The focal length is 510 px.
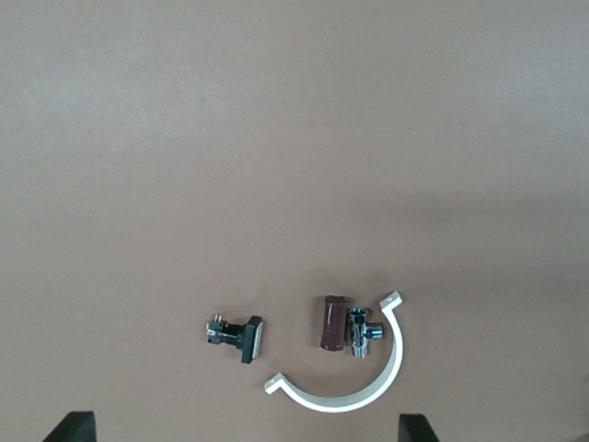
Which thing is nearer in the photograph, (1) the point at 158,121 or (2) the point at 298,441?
(1) the point at 158,121

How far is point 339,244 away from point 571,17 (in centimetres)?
35.2

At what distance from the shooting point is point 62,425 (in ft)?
0.436

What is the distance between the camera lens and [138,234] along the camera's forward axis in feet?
1.984

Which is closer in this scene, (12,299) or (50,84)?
(50,84)

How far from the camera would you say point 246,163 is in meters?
0.594

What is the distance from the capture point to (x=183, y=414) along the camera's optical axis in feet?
2.101

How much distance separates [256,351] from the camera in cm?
60.7

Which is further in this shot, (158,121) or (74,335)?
(74,335)

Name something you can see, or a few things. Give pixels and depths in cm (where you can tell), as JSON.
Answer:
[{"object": "clip", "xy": [238, 335], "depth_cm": 60.3}, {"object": "ring", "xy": [344, 405]}]

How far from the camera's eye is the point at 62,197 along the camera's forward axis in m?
0.597

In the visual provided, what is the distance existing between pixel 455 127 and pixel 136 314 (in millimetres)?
436

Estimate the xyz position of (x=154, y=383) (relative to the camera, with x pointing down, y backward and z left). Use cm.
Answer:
(20.6, -63.4, 17.8)

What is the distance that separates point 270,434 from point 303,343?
0.435 feet

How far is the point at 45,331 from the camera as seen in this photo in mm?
621

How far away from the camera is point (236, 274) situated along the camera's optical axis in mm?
614

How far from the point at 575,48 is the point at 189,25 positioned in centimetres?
42.4

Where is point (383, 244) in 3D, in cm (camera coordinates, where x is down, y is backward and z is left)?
(2.8, -61.0, -10.4)
